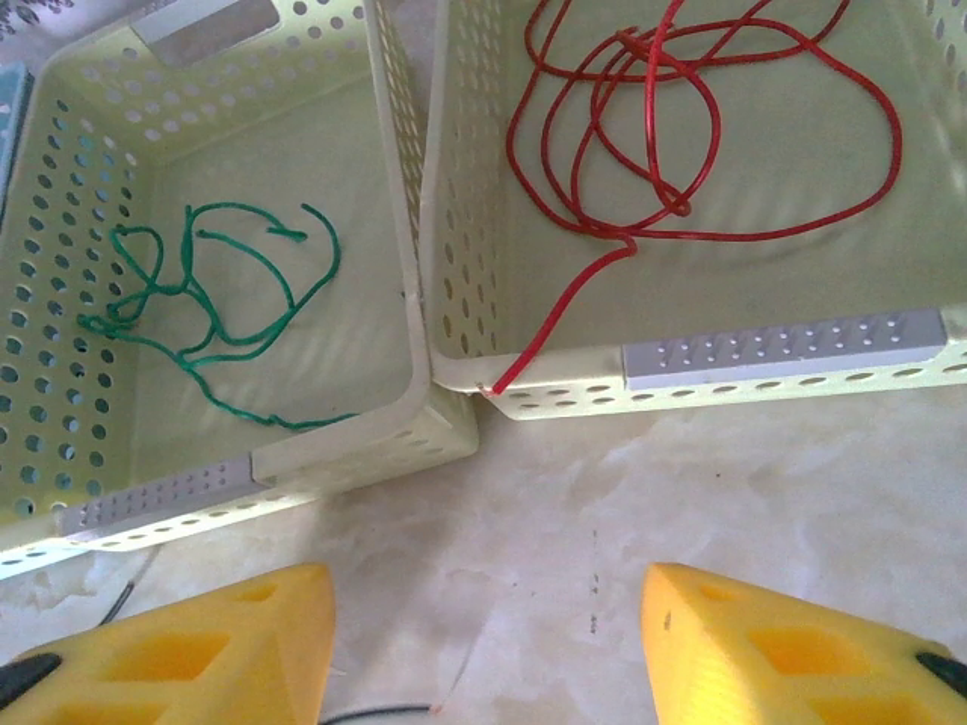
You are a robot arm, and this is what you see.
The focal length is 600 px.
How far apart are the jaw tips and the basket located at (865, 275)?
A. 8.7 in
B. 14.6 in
A
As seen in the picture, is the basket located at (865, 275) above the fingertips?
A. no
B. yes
B
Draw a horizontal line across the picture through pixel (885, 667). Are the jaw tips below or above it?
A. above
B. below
A
